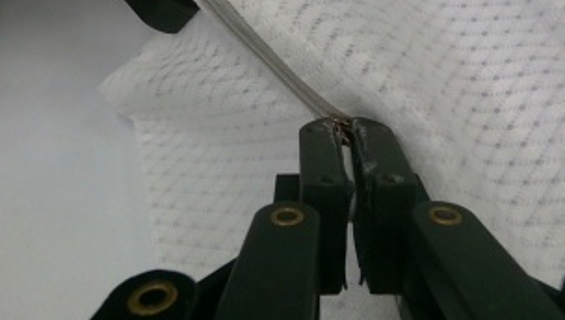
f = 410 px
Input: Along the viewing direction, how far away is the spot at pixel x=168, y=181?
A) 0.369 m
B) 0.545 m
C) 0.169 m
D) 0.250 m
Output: C)
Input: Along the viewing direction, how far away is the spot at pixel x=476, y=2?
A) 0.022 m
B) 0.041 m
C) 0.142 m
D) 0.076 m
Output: C)
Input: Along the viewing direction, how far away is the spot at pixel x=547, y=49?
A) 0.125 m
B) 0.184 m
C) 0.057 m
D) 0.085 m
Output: A)
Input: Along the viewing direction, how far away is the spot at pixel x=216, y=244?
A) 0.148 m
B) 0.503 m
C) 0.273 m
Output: A)
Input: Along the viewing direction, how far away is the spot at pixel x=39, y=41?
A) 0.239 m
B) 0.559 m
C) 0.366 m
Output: A)
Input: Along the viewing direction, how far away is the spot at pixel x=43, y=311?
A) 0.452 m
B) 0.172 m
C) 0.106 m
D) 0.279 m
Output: B)
